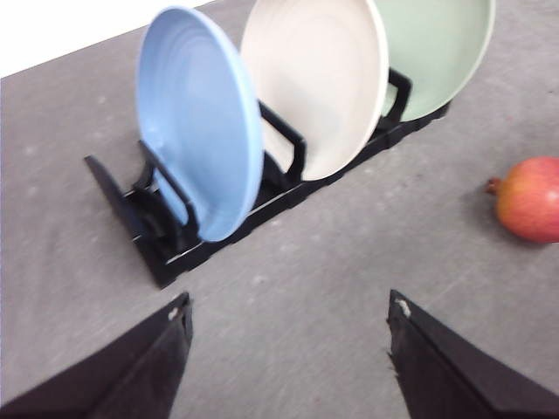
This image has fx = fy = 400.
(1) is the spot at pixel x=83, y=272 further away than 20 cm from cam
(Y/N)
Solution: Y
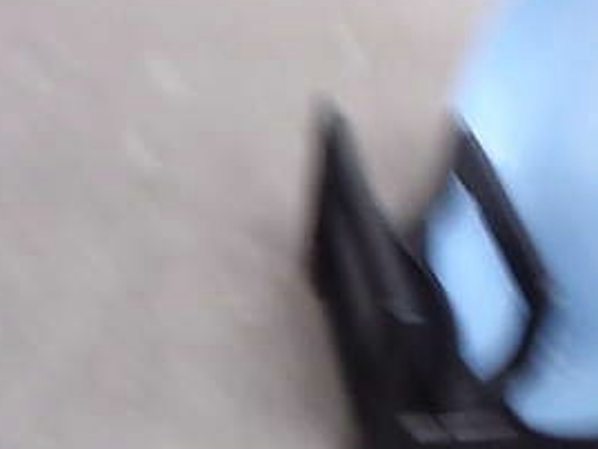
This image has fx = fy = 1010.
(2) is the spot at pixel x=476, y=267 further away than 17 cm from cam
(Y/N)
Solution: Y
